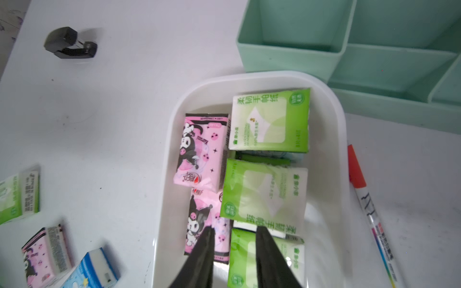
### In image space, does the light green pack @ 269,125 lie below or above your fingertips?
In the shot, the light green pack @ 269,125 is above the fingertips.

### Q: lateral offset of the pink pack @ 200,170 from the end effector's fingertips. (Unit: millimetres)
Estimate: 29 mm to the left.

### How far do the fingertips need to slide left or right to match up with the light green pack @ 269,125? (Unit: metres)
0.034 m to the right or so.

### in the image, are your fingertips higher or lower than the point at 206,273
The fingertips are higher in the image.

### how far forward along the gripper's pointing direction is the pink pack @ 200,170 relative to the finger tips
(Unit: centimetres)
Around 6.5 cm to go.

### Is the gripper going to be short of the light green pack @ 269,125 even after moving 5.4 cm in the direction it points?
Yes.

